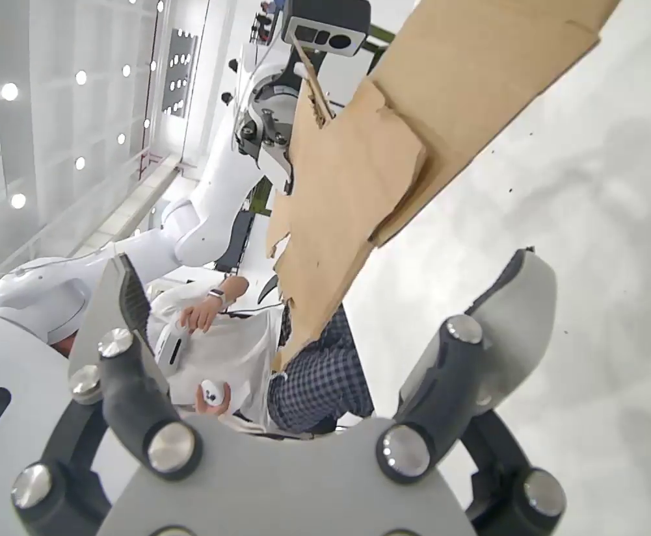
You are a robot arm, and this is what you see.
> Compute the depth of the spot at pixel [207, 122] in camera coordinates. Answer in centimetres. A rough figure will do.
606 cm.
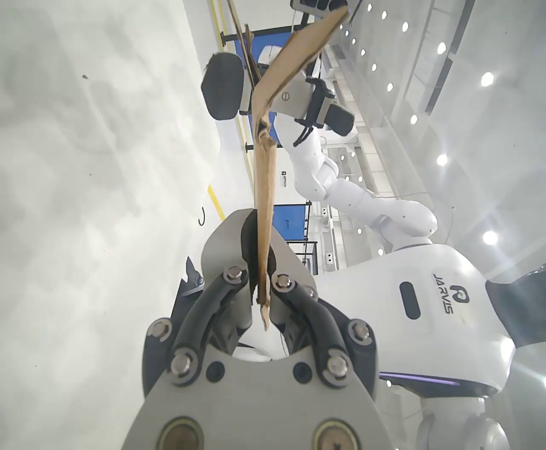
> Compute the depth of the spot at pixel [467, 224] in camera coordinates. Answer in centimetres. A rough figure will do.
361 cm.
